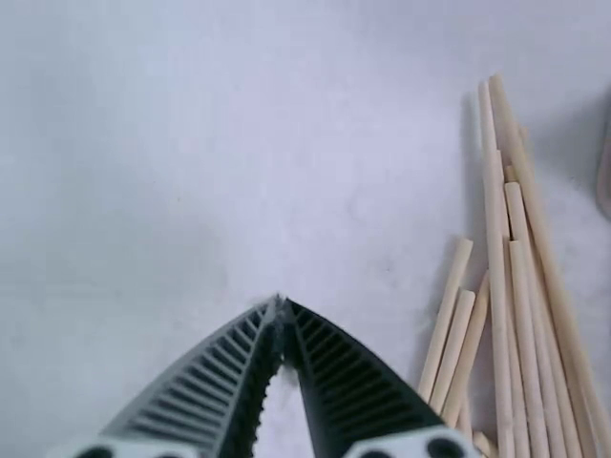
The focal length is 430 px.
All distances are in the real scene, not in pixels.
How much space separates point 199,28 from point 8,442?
19.8cm

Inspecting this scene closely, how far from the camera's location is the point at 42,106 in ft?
0.638

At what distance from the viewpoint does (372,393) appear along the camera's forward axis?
91 mm

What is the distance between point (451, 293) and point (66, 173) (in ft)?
0.564

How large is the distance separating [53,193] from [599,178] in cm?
23.0

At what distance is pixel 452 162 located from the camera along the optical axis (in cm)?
18.0

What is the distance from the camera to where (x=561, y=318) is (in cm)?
16.6

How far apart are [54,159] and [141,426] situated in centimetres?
15.3

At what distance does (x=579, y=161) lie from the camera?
17.7 cm

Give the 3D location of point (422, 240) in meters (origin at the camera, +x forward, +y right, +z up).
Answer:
(0.178, 0.048, -0.005)

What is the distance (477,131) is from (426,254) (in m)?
0.056

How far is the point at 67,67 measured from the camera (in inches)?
7.68

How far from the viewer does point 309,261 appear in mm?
180

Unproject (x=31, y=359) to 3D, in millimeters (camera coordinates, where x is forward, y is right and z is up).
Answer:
(185, -118, -56)

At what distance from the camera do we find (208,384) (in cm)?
9.4

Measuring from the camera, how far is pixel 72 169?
7.52 inches

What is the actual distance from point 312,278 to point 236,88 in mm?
89

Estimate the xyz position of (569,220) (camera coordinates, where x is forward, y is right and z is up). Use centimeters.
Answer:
(17.5, 10.7, 0.3)

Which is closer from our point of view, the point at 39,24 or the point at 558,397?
the point at 558,397
